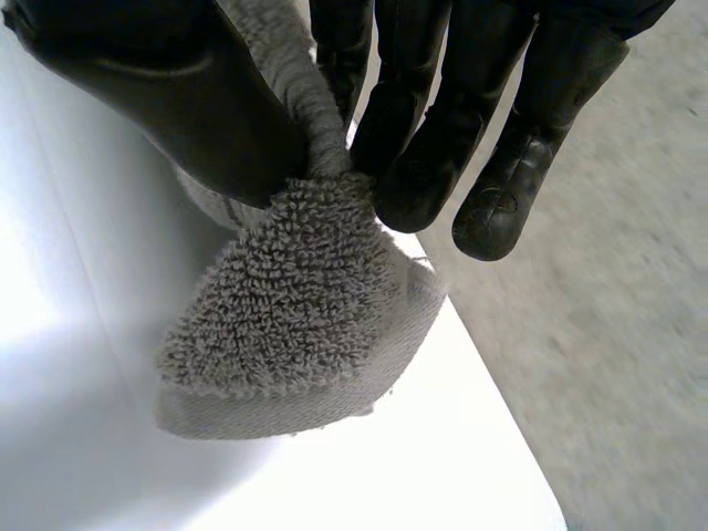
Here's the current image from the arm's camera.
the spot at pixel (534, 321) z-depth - 0.640 metres
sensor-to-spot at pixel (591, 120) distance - 0.590 metres
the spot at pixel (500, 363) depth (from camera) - 0.669 metres
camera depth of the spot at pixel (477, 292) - 0.681 metres
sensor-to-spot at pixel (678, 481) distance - 0.560 metres
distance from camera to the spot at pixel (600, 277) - 0.593 metres
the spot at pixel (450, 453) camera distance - 0.502 metres
